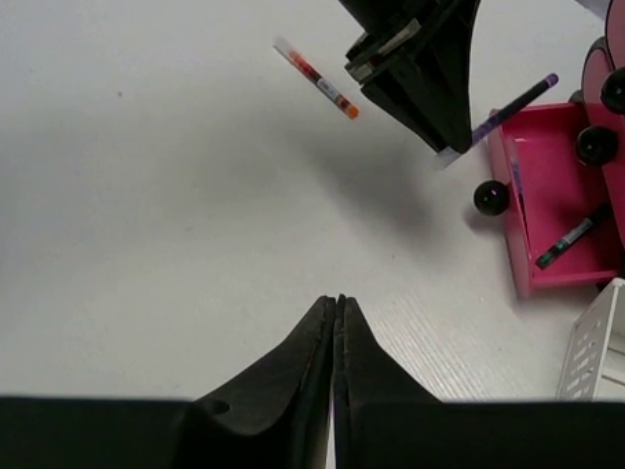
the point at x=233, y=356 vs the point at x=583, y=356 depth delta - 8.1 cm
the point at x=504, y=33 vs the point at x=355, y=227 depth delta - 9.4 cm
the point at x=576, y=315 vs the point at x=404, y=387 depth delta - 33.6 cm
distance from the point at x=576, y=315 to the point at x=566, y=366 - 4.8 cm
lens-to-point at x=566, y=366 distance - 39.7 cm
the point at x=355, y=227 distance from the point at x=404, y=387 - 40.4 cm
line length the point at x=233, y=356 to the point at x=504, y=33 - 44.5 cm
